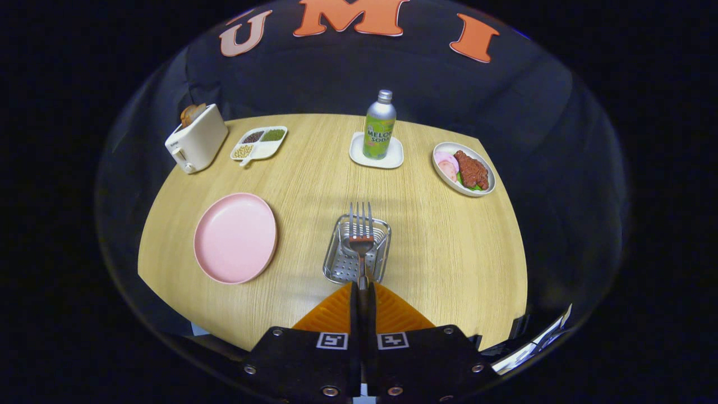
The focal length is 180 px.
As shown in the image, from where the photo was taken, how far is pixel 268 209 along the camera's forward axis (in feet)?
1.073

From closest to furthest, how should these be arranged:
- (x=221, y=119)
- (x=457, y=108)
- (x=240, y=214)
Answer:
1. (x=240, y=214)
2. (x=221, y=119)
3. (x=457, y=108)

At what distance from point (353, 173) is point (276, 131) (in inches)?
12.45

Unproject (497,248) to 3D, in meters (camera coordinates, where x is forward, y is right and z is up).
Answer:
(0.337, 0.314, -0.104)

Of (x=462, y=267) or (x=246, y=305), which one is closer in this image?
(x=246, y=305)

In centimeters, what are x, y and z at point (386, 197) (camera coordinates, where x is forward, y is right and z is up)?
(39.3, 5.0, 3.0)

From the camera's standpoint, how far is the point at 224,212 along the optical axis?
323 mm

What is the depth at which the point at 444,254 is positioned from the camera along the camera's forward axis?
327 mm

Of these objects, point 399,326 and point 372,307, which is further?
point 372,307

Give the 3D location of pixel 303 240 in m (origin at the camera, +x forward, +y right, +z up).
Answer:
(0.328, -0.113, -0.066)

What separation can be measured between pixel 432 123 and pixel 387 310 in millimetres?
748

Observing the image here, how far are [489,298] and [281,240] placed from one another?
0.449m

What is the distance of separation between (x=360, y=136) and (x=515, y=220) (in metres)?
0.524

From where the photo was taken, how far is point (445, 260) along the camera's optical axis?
0.320m

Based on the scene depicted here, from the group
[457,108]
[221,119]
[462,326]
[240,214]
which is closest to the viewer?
[462,326]

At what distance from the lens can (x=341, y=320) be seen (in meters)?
0.084

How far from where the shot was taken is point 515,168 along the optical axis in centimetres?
55.4

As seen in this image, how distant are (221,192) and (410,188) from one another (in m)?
0.473

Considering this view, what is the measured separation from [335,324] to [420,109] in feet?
2.423

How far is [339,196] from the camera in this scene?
387mm

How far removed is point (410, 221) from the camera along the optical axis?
0.364 m

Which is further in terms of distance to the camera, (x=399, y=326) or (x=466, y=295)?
(x=466, y=295)

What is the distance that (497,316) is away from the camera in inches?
9.74
